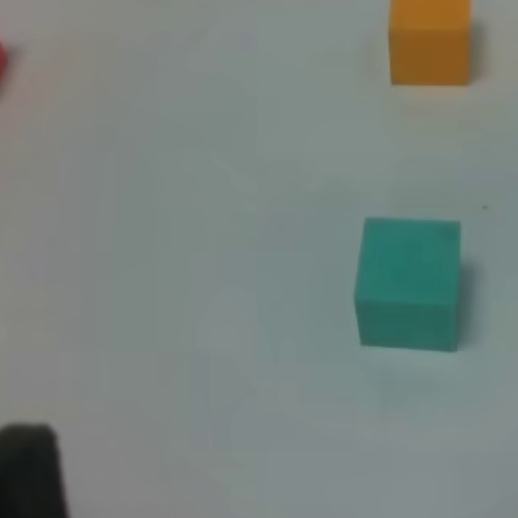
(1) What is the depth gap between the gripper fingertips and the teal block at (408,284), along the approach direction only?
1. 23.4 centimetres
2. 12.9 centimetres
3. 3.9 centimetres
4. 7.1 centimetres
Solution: 1
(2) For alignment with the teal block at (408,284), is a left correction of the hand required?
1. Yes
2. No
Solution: 2
